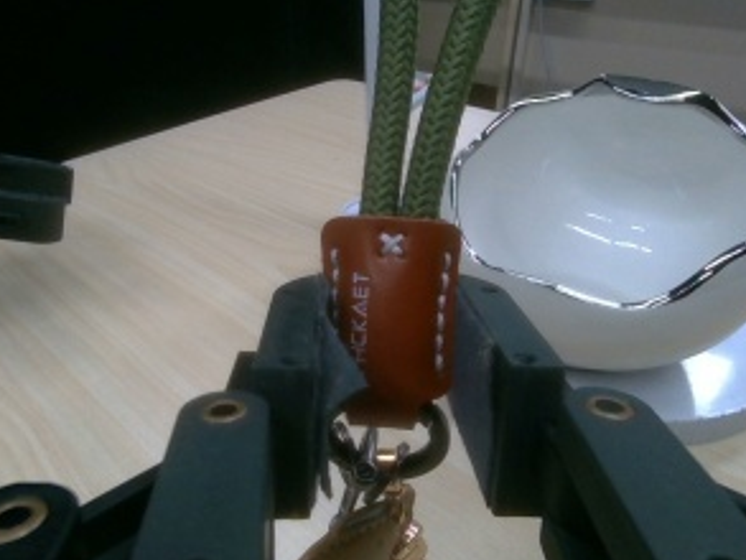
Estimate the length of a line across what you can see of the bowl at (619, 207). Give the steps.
Physical span ≈ 13.1 cm
Edge pixels: (508, 110), (743, 321)
Apparent span = √((743 - 508)² + (321 - 110)²) = 316 px
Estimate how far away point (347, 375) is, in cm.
8.2
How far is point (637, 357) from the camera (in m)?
0.21
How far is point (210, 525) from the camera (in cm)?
5.1
